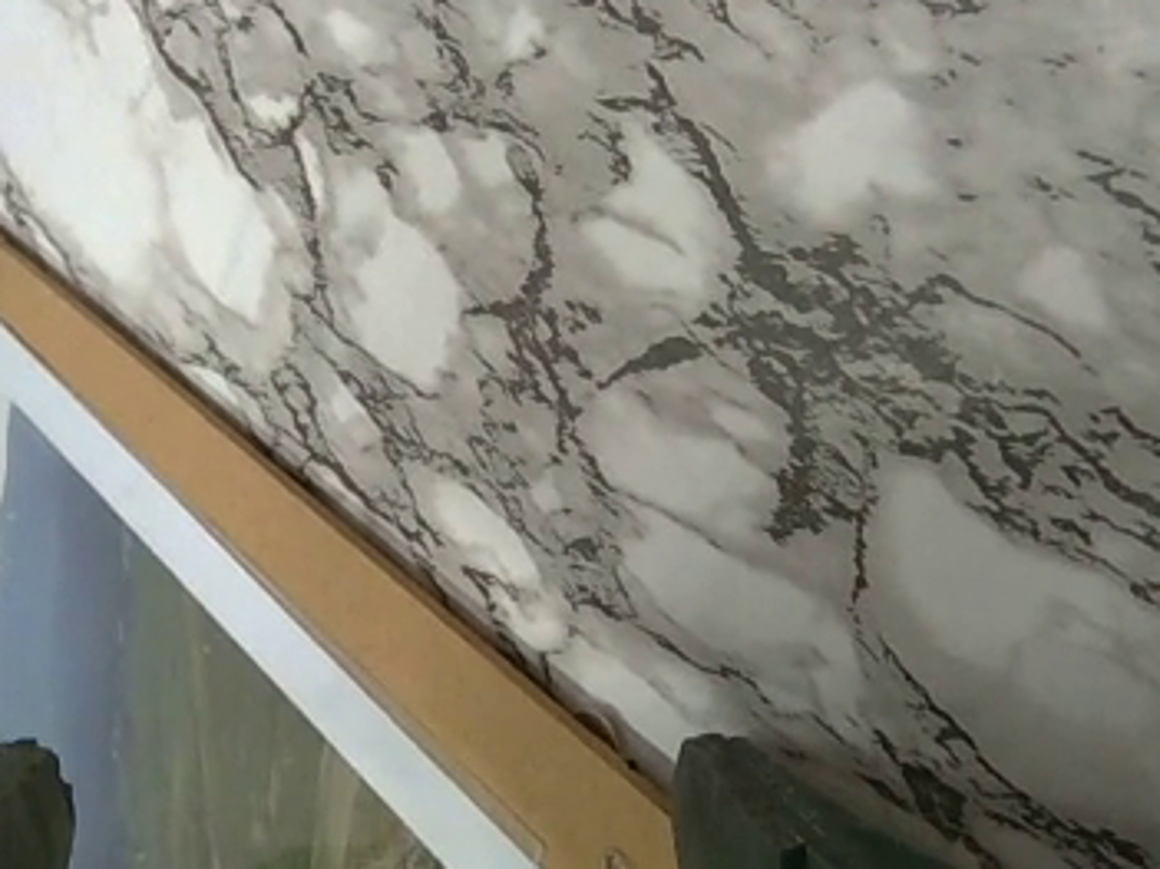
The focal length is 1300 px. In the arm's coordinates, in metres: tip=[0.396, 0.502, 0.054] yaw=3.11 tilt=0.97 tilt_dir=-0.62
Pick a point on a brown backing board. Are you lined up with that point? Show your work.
Brown backing board: pixel (560, 791)
Going straight down, the gripper lands at: (572, 680)
Error right in the picture ≈ 0.000 m
Error up in the picture ≈ -0.015 m
Picture right, in the arm's axes = (cos(yaw), sin(yaw)) = (cos(3.11), sin(3.11)) = (-1.000, 0.032)
Picture up, in the arm's axes = (-sin(yaw), cos(yaw)) = (-0.032, -1.000)
Move = error right × picture right + error up × picture up = 0.000 × (-1.000, 0.032) + (-0.015) × (-0.032, -1.000) = (0.000, 0.015) m
Goal = tip + move = (0.396, 0.502) + (0.000, 0.015) = (0.396, 0.517) m
Length of the move = √(0.000² + 0.015²) = 0.015 m
Lined up (within 0.02 m)? 0.015 < 0.02, so yes
